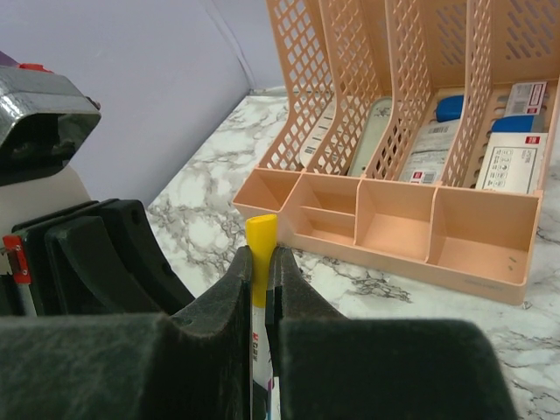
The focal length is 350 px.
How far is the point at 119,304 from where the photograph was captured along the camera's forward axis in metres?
0.144

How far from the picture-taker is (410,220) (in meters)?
0.393

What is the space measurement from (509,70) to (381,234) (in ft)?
0.971

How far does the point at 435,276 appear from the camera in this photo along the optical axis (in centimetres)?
34.8

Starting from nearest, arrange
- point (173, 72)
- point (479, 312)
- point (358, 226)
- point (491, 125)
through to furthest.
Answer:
1. point (479, 312)
2. point (358, 226)
3. point (491, 125)
4. point (173, 72)

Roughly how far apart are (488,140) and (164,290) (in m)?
0.444

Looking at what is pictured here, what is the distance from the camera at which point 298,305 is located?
83mm

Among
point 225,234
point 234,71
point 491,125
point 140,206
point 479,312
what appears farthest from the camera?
point 234,71

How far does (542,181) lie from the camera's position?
295 millimetres

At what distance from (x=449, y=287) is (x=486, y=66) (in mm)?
280

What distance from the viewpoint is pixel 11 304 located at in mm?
134

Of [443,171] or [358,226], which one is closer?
[443,171]

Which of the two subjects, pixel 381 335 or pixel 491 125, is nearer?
pixel 381 335

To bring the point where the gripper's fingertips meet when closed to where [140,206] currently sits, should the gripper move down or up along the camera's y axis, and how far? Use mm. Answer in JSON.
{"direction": "up", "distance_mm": 21}

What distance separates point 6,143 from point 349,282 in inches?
14.05

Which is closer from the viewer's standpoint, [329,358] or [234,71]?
[329,358]

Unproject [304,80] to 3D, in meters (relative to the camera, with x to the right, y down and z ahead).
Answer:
(0.035, -0.205, 0.539)

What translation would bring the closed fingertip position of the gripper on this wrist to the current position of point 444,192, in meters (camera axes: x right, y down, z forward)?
(0.165, -0.036, 0.182)

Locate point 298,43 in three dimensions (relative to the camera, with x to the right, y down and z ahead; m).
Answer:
(0.025, -0.247, 0.503)

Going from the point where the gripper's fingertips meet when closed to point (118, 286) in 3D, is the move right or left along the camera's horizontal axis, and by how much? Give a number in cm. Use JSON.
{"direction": "left", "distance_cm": 6.3}

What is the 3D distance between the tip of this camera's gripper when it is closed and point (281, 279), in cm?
4.7

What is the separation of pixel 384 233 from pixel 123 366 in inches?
15.38

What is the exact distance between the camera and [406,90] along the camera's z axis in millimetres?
442

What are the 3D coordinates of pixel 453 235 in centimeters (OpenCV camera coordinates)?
(19.1, 2.7, 38.0)

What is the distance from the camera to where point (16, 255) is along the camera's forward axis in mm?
130

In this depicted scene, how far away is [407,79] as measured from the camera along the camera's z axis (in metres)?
0.437

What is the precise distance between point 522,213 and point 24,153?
36.1 cm
